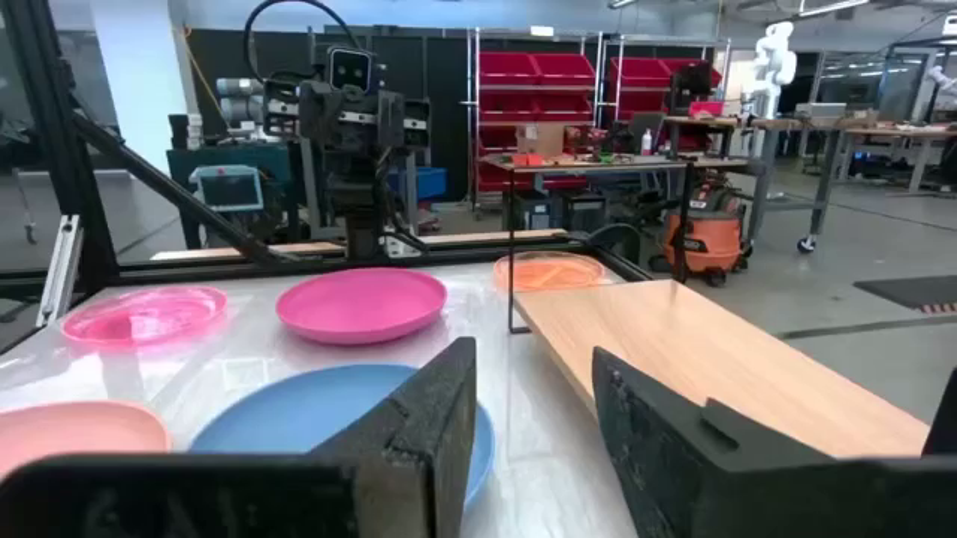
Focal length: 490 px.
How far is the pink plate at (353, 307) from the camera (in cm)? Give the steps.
Real span ≈ 18.1 cm
Opposite edges: (279, 314), (444, 298)
Apparent span = √((444 - 279)² + (314 - 298)²) = 166 px
Distance from the camera = focal length × real span / apparent span = 490 × 18.1 / 166 = 53.4 cm
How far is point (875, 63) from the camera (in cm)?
438.6
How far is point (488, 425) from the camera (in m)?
0.332
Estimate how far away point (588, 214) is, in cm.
299.5
